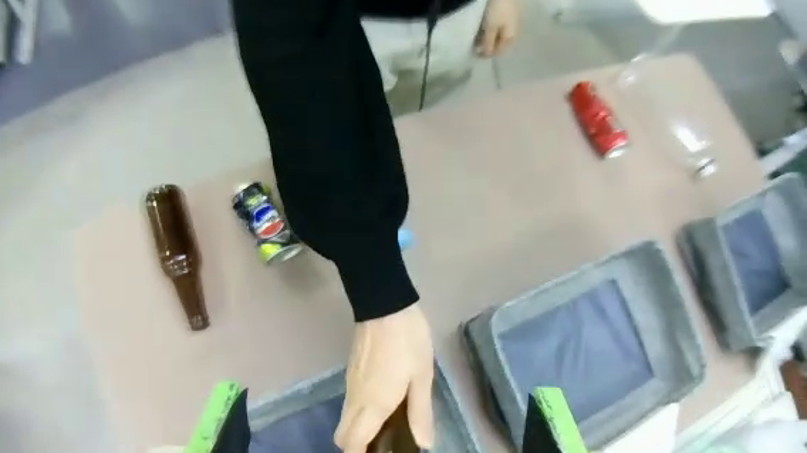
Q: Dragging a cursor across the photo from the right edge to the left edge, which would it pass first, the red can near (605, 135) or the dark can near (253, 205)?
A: The red can
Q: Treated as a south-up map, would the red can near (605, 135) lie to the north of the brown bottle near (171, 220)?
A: No
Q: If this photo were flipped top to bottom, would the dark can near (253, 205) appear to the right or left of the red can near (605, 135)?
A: Left
